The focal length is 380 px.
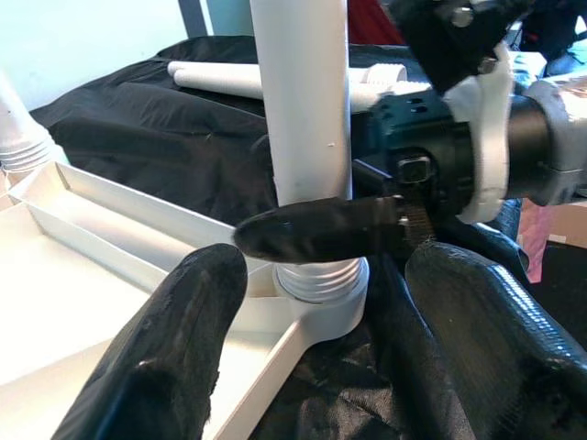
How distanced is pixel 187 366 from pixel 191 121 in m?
0.386

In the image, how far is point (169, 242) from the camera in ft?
0.861

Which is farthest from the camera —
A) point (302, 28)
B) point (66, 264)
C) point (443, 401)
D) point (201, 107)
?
point (201, 107)

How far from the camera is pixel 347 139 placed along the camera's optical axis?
6.14 inches

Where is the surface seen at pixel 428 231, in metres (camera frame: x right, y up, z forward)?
(0.050, -0.005, 0.145)

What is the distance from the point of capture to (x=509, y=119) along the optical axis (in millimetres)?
150

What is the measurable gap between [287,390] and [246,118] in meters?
0.271

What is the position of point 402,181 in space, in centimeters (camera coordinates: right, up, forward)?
(4.2, 1.5, 15.2)

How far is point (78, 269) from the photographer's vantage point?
0.255m

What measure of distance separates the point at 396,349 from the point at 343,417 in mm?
45

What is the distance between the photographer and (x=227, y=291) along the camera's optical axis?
0.285 ft

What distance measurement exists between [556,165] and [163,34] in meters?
0.830

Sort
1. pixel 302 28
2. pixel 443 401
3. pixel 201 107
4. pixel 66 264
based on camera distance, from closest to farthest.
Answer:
pixel 302 28
pixel 443 401
pixel 66 264
pixel 201 107

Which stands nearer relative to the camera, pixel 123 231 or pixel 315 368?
pixel 315 368

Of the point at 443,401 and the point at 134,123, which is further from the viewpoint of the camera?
the point at 134,123

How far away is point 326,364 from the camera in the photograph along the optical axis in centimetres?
19.4

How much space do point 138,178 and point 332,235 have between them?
26.7cm

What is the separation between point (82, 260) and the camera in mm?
259

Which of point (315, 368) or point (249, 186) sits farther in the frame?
point (249, 186)

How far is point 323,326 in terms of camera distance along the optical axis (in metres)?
0.193

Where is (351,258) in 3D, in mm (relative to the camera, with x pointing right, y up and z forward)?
(20, -16, 149)

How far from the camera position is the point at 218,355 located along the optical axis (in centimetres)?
8.3

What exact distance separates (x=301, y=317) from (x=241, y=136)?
234mm
